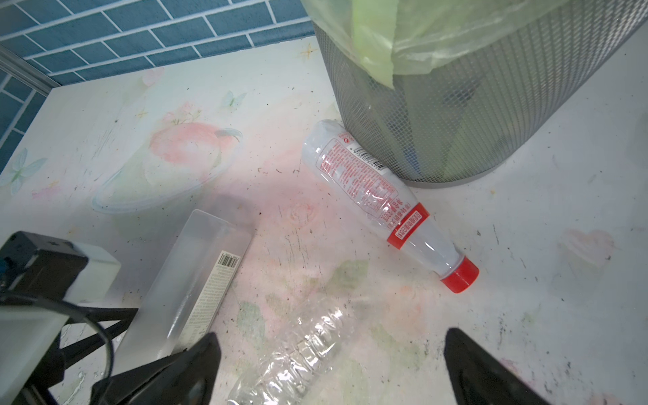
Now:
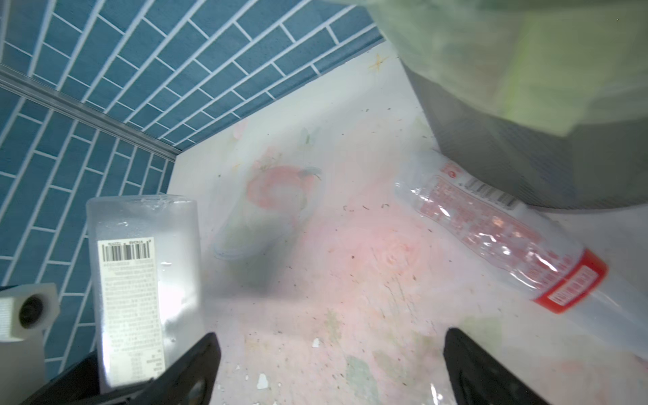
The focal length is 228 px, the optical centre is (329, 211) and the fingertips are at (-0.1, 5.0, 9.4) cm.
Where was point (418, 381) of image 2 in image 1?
[301, 315]
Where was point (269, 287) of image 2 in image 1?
[165, 241]
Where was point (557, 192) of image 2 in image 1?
[409, 163]
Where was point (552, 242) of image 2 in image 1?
[401, 194]
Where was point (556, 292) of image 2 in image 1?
[399, 229]
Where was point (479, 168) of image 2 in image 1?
[365, 140]
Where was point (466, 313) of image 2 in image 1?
[346, 258]
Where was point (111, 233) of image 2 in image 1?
out of view
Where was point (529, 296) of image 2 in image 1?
[385, 236]
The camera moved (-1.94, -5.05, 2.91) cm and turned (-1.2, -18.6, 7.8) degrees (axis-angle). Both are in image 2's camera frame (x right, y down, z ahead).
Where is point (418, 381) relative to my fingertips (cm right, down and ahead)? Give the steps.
Same point in image 1: (301, 315)
Lens distortion: small
Without the rotation = (301, 315) rotated by (1.2, 18.6, -7.8) degrees = (390, 309)
Parallax in y = 309 - 381 = -72 px
Pixels from centre = 309 - 211 = 98 px
Depth = (focal length * move down - pixels from centre * move ahead) / parallax = (228 * (-5.05) - 98 * 2.91) / (-72) = (-1151.4 - 285.18) / (-72) = -1436.58 / (-72) = 20.0 cm
Right of the camera ~ 7.8 cm
Down from the camera ~ 13.9 cm
Offset = (right, down, depth) - fingertips = (7.8, 13.9, 20.0) - (-0.1, 5.0, 9.4) = (7.9, 8.9, 10.6) cm
Would the fingertips close on that exact spot? no
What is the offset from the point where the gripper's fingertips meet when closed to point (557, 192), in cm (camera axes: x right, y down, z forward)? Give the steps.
Same point in image 1: (409, 163)
Lens distortion: small
Without the rotation = (409, 163) rotated by (1.2, 18.6, -7.8) degrees = (497, 130)
Parallax in y = 130 - 192 = -62 px
Pixels from centre = 130 - 211 = -81 px
Depth = (focal length * move down - pixels from centre * move ahead) / parallax = (228 * (-5.05) - (-81) * 2.91) / (-62) = (-1151.4 - (-235.71)) / (-62) = -915.69 / (-62) = 14.8 cm
Right of the camera = (x - centre x) * depth / focal length = (557 - 329) * 14.8 / 228 = 14.8 cm
Down from the camera = (y - centre y) * depth / focal length = (192 - 211) * 14.8 / 228 = -1.2 cm
Offset = (right, down, depth) - fingertips = (14.8, -1.2, 14.8) - (-0.1, 5.0, 9.4) = (14.9, -6.2, 5.4) cm
Would the fingertips close on that exact spot? no
